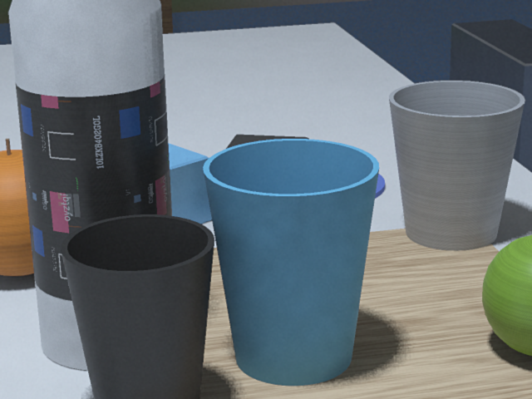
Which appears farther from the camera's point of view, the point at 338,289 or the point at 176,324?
the point at 338,289

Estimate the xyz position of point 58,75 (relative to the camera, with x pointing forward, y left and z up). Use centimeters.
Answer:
(56.7, 10.0, 6.0)

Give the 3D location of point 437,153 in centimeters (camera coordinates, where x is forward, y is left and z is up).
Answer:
(73.2, -10.7, 2.9)

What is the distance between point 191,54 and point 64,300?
70.6 cm

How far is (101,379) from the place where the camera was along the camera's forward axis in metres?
0.554

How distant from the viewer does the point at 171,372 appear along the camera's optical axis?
1.803 ft

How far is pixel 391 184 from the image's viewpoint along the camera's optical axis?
88.5 centimetres

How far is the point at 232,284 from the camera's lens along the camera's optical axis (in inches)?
23.35

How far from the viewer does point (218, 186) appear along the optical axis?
0.570 metres

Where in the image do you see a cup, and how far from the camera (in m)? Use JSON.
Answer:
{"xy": [454, 160], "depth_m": 0.731}

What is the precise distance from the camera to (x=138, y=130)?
1.922ft

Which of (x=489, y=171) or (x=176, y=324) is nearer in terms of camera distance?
(x=176, y=324)

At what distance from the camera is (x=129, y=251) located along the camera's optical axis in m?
0.587

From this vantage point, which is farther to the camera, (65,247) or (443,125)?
(443,125)

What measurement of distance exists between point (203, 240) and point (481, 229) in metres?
0.256

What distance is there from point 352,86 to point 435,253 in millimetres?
418

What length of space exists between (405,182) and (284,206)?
224 millimetres

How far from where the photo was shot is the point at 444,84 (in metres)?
0.795
